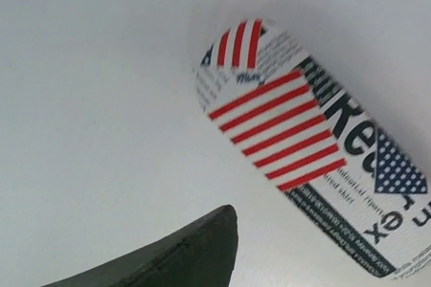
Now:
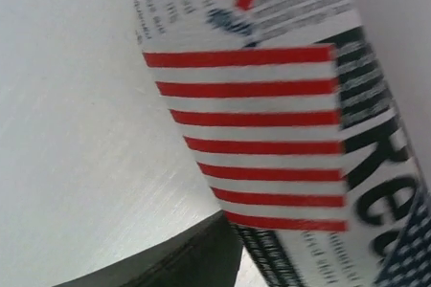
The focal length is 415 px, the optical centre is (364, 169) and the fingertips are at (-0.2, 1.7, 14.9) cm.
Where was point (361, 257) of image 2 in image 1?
[360, 176]
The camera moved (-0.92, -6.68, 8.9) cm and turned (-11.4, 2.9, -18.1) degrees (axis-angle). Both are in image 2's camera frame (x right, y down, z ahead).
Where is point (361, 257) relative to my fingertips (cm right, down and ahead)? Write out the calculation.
Same point in image 1: (360, 176)
Lens distortion: small
Without the rotation = (360, 176) rotated by (11.4, -2.9, 18.1) degrees = (350, 89)
Parallax in y = 89 − 257 = -168 px
Pixels from centre = 89 − 169 = -80 px
Depth = (focal length × move down − pixels from centre × move ahead) ÷ parallax = (415 × (-6.68) − (-80) × 8.9) ÷ (-168) = (-2772.2 − (-712)) ÷ (-168) = -2060.2 ÷ (-168) = 12.3 cm
Right of the camera = (x − centre x) × depth ÷ focal length = (361 − 364) × 12.3 ÷ 415 = -0.1 cm
Down from the camera = (y − centre y) × depth ÷ focal length = (257 − 169) × 12.3 ÷ 415 = 2.6 cm
From the fingertips = (right, down, depth) − fingertips = (-0.1, 2.6, 12.3) − (-0.2, 1.7, 14.9) = (0.1, 0.9, -2.6) cm
Between the fingers? maybe
